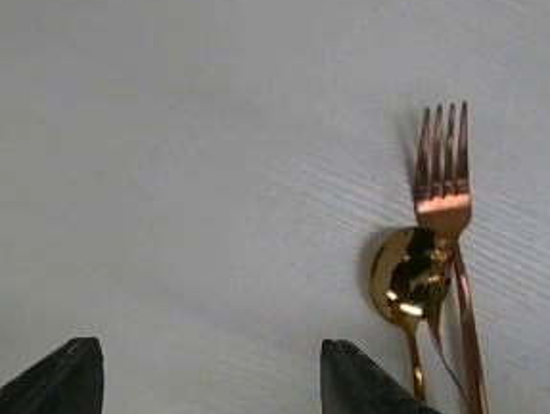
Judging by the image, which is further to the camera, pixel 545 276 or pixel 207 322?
pixel 545 276

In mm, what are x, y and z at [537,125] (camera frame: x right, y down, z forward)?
(123, -38, 364)

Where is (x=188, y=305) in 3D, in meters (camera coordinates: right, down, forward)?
(-0.039, 0.044, 0.331)

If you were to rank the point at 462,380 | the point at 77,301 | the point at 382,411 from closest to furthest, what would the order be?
the point at 382,411 < the point at 77,301 < the point at 462,380

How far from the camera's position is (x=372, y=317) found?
13.58 inches

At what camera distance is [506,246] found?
0.358 meters

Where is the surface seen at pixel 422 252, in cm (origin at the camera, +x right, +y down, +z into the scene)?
(6.5, 2.0, 33.4)

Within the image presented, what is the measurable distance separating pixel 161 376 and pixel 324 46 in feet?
0.541

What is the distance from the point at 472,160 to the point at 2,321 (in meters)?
0.225

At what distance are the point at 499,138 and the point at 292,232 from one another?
0.108 meters

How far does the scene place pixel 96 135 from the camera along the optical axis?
0.327 metres

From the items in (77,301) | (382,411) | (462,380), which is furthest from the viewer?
(462,380)

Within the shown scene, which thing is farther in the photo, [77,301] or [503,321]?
[503,321]

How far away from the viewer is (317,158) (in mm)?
344

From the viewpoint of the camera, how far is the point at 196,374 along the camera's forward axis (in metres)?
0.330

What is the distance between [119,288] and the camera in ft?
1.069

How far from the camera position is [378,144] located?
34.9cm

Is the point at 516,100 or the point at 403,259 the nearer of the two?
the point at 403,259

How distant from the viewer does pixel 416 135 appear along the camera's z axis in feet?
1.157

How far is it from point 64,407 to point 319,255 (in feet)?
0.756

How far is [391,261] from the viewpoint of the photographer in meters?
0.334

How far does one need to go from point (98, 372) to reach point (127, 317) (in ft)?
0.560

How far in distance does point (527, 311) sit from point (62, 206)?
8.71 inches
